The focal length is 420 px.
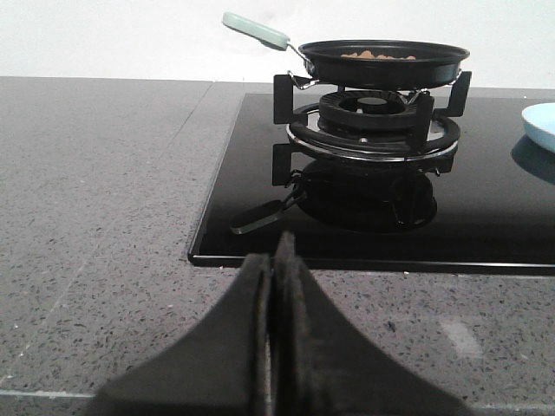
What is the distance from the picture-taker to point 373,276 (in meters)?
0.241

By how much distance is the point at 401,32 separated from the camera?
67.6cm

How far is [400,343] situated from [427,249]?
0.081 metres

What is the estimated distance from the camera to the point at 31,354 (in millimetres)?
188

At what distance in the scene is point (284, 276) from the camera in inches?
4.15

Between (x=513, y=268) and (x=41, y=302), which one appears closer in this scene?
(x=41, y=302)

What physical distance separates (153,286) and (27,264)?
0.260 feet

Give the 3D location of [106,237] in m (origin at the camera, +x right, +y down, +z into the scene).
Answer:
(-0.111, 0.031, 0.275)

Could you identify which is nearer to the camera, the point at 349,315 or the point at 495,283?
the point at 349,315

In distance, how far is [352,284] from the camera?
23.4 centimetres

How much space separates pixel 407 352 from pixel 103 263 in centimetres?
17.2

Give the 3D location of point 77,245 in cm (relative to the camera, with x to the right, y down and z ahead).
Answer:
(-12.4, 3.5, 26.5)

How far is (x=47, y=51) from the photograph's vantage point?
690mm

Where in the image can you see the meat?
(366, 55)

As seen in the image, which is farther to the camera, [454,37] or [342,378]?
[454,37]

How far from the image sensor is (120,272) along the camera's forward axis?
0.241 m

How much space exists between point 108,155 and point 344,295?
27.7 cm

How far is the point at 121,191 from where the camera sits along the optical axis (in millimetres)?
333
